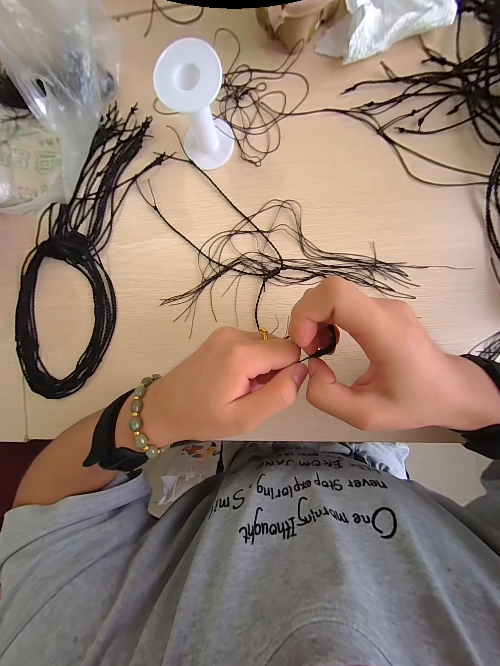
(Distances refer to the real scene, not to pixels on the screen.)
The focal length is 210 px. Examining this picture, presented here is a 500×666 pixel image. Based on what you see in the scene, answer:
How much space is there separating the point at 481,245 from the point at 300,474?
1.011 feet

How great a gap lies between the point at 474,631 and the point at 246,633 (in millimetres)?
137

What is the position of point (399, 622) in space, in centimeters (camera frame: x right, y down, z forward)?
(9.3, 18.0, 13.3)

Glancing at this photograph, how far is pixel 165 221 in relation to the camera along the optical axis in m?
0.25

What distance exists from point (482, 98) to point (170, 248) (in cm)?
35.2

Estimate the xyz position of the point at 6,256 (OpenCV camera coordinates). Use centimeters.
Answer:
(-32.5, -10.2, 28.6)

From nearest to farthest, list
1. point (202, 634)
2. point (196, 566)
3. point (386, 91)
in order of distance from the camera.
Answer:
point (202, 634) → point (196, 566) → point (386, 91)

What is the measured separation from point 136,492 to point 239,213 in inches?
13.44

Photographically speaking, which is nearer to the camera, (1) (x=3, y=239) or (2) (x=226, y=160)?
(2) (x=226, y=160)

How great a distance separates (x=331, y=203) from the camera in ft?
0.76

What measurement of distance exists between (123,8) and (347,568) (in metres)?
0.60

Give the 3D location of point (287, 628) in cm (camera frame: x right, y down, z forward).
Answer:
(2.2, 17.8, 12.9)

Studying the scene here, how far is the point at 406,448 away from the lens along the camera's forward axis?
1.289 feet

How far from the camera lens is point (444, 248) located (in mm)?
225

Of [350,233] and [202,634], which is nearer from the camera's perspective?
[202,634]

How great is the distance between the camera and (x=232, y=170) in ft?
0.80

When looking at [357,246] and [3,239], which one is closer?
[357,246]

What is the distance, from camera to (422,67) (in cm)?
22.1

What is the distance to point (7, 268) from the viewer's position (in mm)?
289

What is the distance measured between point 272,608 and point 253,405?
14.0cm

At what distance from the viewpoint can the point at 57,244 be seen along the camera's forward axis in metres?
0.26

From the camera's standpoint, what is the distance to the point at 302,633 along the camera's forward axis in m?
0.12

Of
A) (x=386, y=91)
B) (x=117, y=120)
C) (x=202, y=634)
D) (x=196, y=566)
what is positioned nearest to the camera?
(x=202, y=634)
